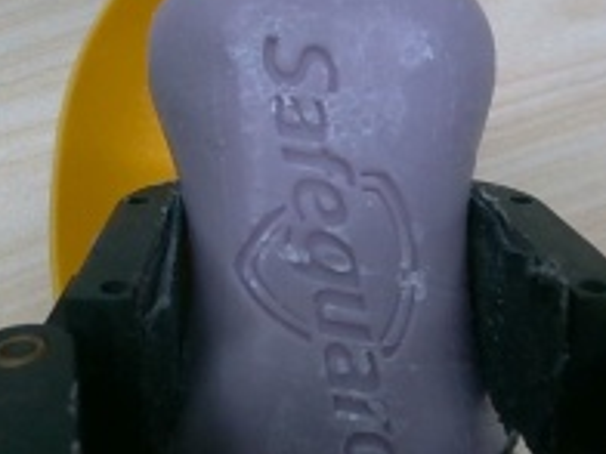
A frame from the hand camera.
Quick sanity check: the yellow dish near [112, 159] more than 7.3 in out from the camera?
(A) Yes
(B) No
B
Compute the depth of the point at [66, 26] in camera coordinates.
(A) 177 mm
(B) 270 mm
A
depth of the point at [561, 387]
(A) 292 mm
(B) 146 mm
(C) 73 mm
C
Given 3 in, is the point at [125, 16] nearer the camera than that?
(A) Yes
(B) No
B
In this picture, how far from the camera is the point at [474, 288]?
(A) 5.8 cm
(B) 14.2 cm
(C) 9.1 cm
C
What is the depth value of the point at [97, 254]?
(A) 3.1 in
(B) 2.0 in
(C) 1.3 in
A
